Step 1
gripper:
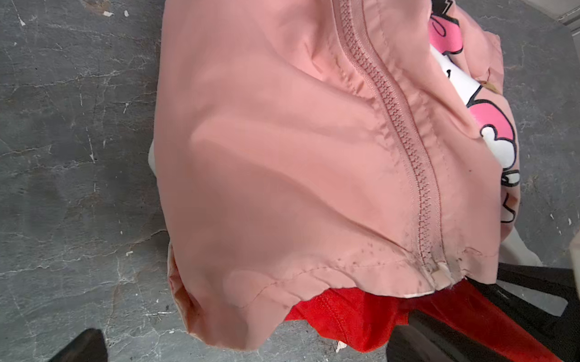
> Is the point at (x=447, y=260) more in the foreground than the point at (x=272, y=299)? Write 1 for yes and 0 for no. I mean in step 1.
0
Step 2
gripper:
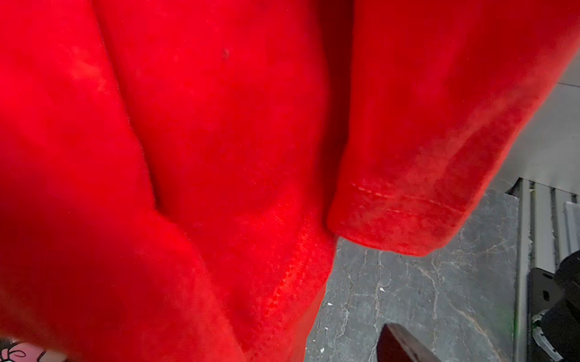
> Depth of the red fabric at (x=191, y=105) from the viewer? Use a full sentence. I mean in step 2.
Along the camera's viewing axis, the red fabric at (x=191, y=105) is 6.5 centimetres out.
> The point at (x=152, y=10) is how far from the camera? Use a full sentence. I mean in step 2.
From where the picture was taken, the point at (x=152, y=10) is about 5.7 centimetres away.
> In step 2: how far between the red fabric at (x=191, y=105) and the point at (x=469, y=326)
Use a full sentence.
The vector from the red fabric at (x=191, y=105) to the point at (x=469, y=326) has a length of 46.9 centimetres.
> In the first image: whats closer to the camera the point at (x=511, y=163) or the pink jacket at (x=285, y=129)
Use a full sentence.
The nearer to the camera, of the point at (x=511, y=163) and the pink jacket at (x=285, y=129), is the pink jacket at (x=285, y=129).
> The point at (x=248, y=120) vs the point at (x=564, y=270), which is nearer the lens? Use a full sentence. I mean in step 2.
For the point at (x=248, y=120) versus the point at (x=564, y=270), closer to the camera is the point at (x=248, y=120).
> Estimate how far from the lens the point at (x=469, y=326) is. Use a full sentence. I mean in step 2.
Looking through the camera, the point at (x=469, y=326) is about 41.9 centimetres away.
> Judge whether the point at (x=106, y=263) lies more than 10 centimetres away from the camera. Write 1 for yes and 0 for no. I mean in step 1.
1
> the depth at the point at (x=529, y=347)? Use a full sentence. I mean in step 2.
By my estimate, the point at (x=529, y=347) is 40.3 centimetres from the camera.
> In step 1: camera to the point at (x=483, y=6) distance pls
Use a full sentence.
The camera sees the point at (x=483, y=6) at a depth of 54.1 centimetres.
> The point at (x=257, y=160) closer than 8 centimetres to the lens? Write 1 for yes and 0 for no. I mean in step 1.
0
